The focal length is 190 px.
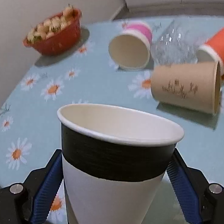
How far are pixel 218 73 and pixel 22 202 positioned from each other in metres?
0.253

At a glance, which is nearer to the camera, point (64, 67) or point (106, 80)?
point (106, 80)

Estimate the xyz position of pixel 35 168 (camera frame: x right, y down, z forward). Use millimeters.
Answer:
(-121, 90, 270)

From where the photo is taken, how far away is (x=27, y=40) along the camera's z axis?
1.483 feet

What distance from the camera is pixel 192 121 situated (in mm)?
233

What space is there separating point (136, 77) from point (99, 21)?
1.107 metres

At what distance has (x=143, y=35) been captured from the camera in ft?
0.980

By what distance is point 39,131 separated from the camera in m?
0.319

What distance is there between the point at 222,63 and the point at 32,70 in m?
0.467

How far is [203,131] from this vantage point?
21.8 cm

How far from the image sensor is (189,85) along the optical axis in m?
0.203

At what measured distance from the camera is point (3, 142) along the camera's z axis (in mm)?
336

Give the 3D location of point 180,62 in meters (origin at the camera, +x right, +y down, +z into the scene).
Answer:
(0.103, -0.075, 0.259)

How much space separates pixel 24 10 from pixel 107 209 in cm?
88.6

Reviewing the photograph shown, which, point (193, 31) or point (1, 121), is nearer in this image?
point (193, 31)

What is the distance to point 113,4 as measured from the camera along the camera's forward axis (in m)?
1.372

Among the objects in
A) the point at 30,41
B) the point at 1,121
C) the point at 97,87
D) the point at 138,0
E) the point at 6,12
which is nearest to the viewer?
the point at 97,87

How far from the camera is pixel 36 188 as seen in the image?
3.16 inches

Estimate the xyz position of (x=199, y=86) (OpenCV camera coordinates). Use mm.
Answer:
(100, -29, 194)

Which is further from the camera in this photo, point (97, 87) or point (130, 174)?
point (97, 87)

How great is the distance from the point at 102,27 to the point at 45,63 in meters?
0.196

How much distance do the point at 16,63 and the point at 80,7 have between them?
1.951 feet

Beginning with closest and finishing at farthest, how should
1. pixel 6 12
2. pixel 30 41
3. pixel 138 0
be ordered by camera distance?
pixel 30 41, pixel 6 12, pixel 138 0
